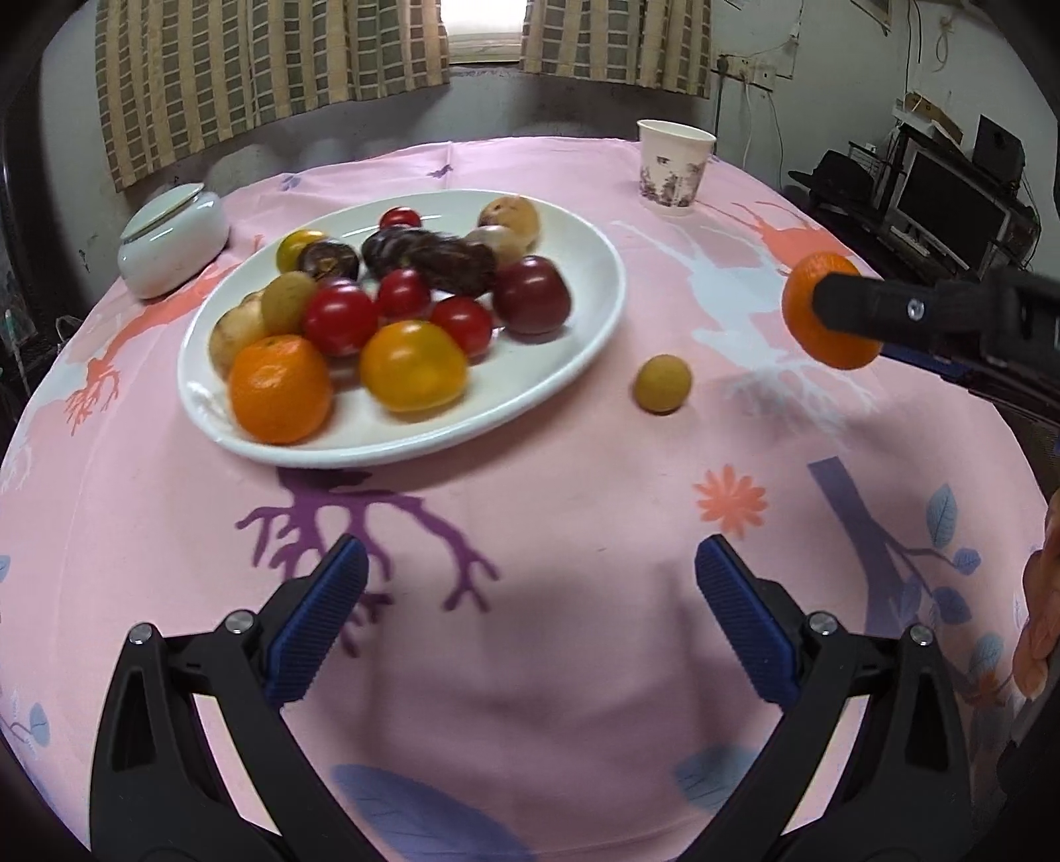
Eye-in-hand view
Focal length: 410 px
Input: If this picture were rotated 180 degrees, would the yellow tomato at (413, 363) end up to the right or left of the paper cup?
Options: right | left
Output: right
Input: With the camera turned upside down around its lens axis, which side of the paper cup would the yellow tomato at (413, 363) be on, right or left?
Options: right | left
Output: right
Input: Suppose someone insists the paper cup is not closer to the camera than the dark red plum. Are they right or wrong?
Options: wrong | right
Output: right
